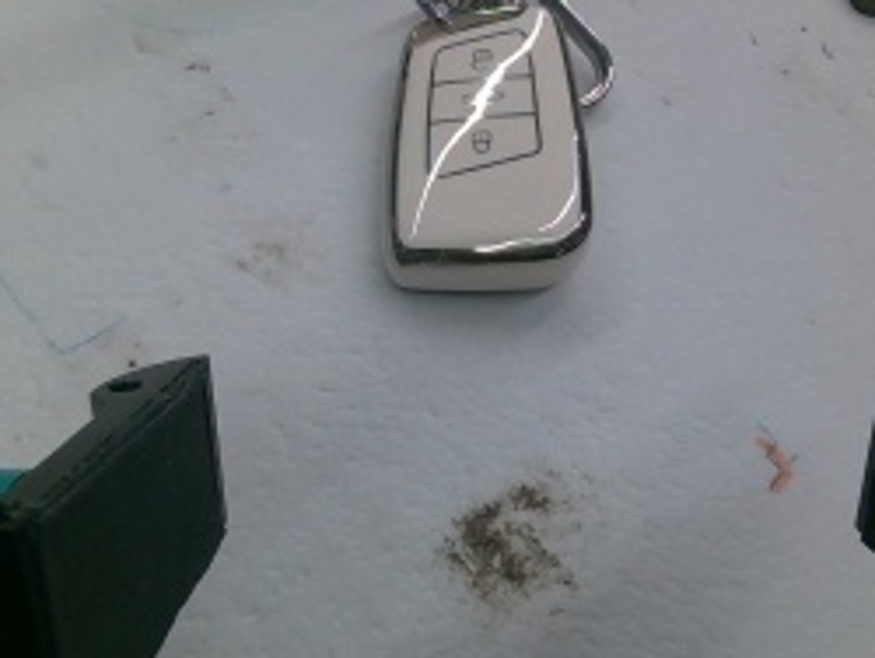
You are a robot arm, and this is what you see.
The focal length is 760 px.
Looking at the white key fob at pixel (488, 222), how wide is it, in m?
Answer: ~0.04 m
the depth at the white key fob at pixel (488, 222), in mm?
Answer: ~145 mm
